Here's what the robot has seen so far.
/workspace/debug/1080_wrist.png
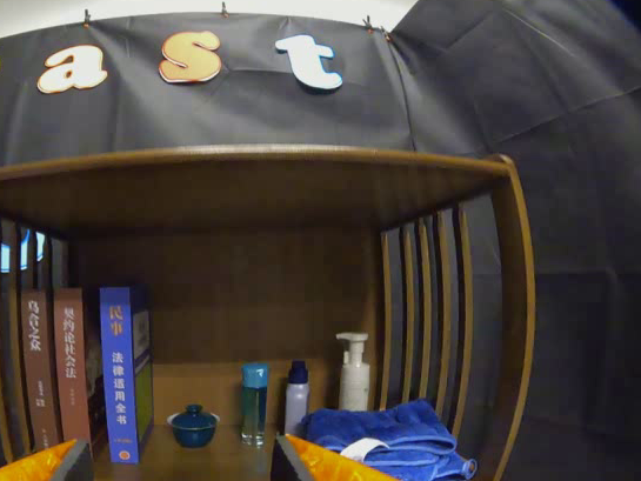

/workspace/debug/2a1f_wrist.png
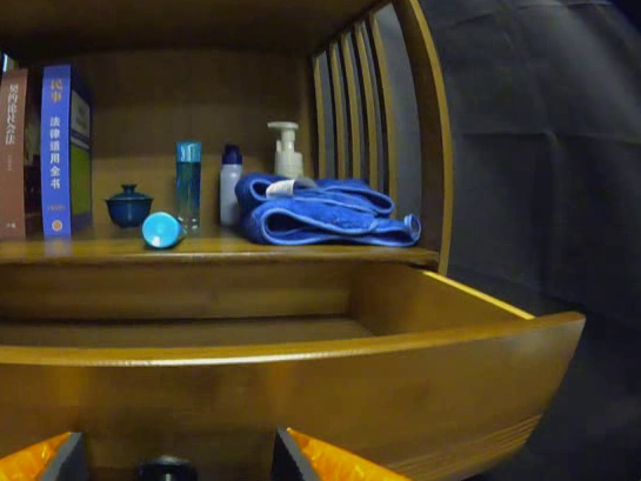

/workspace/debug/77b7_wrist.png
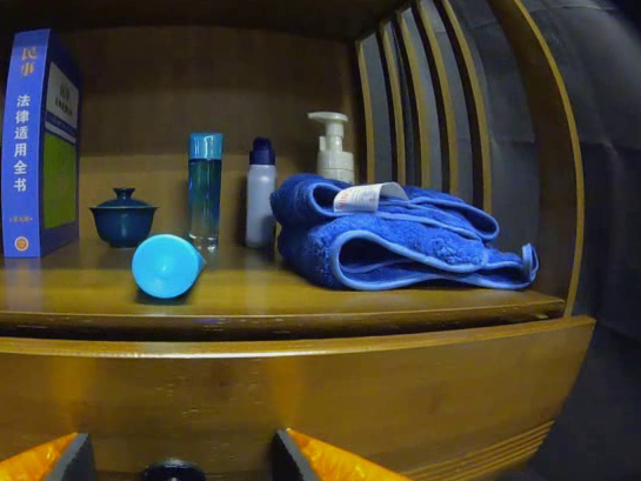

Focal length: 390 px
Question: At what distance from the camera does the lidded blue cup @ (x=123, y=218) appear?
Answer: ~368 mm

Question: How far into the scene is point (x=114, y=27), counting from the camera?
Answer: ~434 mm

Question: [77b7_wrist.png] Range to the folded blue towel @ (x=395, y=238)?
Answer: ~239 mm

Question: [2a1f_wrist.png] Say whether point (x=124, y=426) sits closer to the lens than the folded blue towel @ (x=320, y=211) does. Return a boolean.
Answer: True

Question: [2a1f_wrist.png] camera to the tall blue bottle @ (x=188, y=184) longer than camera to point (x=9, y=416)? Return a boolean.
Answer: True

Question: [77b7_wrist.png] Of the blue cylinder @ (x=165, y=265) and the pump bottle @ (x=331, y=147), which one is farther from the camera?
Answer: The pump bottle

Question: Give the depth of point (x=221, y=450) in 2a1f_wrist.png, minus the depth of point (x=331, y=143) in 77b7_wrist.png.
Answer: -316 mm

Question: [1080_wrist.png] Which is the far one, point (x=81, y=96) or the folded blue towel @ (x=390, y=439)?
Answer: Point (x=81, y=96)

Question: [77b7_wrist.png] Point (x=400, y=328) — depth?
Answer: ~186 mm

